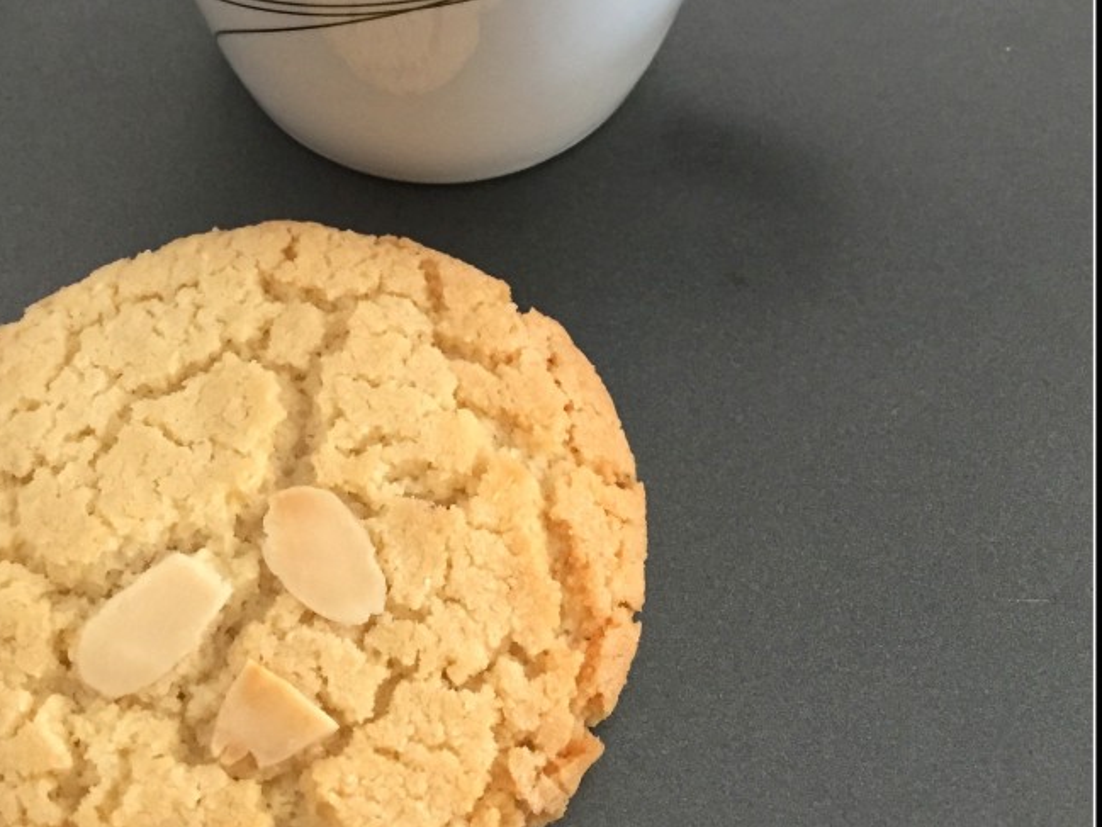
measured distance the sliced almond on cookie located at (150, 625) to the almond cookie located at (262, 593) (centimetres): 1.2
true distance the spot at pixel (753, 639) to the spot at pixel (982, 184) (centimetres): 6.6
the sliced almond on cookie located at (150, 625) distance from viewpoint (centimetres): 21.6
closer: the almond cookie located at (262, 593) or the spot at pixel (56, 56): almond cookie located at (262, 593)
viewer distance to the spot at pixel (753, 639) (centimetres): 23.0
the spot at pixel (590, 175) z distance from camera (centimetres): 25.8
